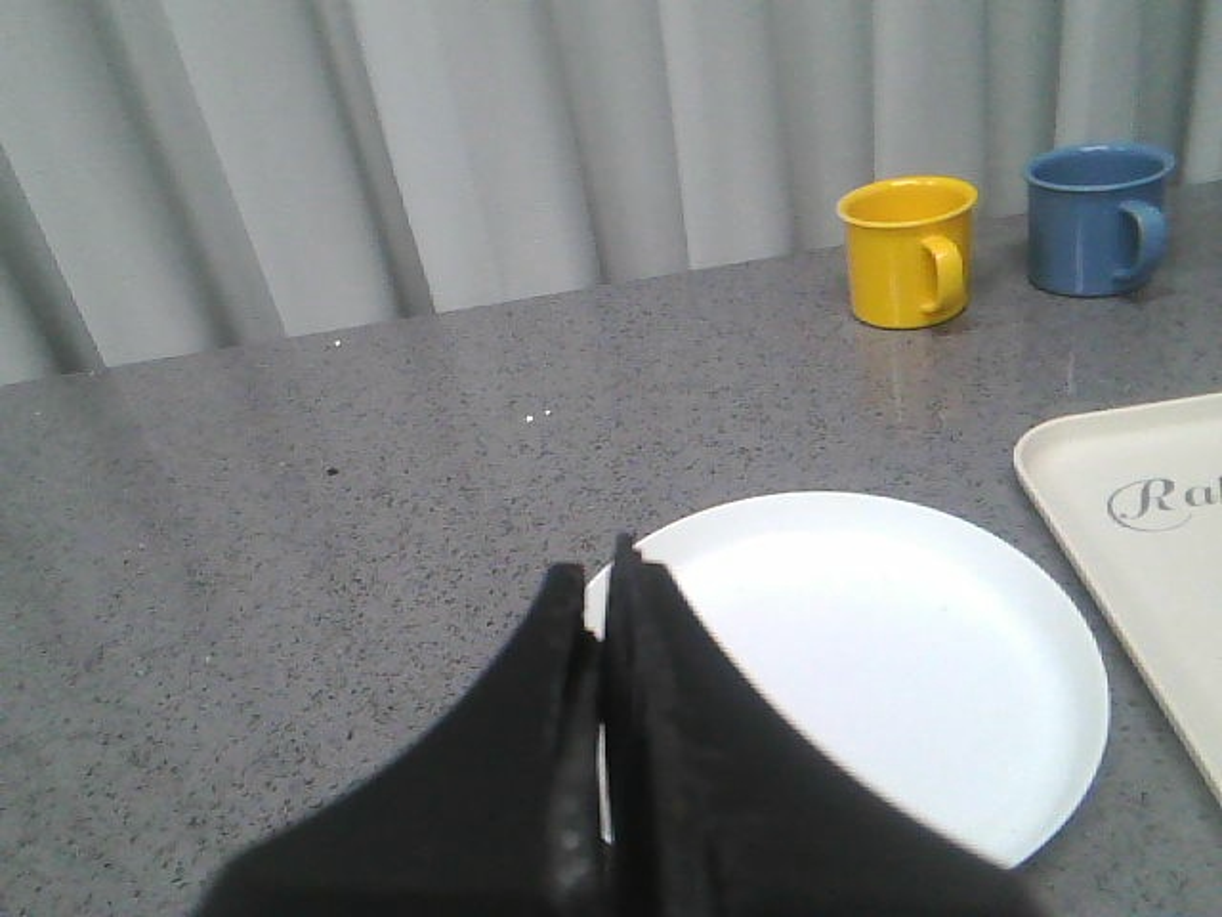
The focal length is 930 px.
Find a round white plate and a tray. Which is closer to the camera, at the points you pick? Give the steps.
Round white plate: at (909, 640), depth ≈ 35.1 cm
Tray: at (1121, 482), depth ≈ 40.2 cm
Comparison: 35.1 < 40.2
Closer: round white plate
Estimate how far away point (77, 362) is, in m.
0.762
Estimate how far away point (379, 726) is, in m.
0.362
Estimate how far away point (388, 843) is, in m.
0.061
